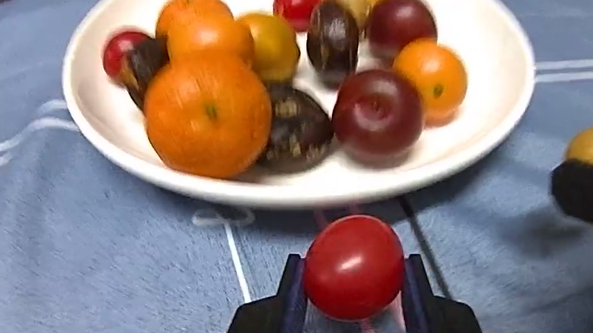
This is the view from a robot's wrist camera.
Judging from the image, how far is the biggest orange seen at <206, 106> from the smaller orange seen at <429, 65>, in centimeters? As the crow flies, the biggest orange seen at <206, 106> to the smaller orange seen at <429, 65> is 10.1 cm.
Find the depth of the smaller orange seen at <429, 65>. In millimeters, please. The camera sees the smaller orange seen at <429, 65> at a depth of 184 mm.
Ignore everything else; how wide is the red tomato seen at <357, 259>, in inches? The estimated width of the red tomato seen at <357, 259> is 1.1 in.
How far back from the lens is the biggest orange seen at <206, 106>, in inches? The biggest orange seen at <206, 106> is at a depth of 5.0 in.
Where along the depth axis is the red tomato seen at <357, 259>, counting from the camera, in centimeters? The camera sees the red tomato seen at <357, 259> at a depth of 11.0 cm.
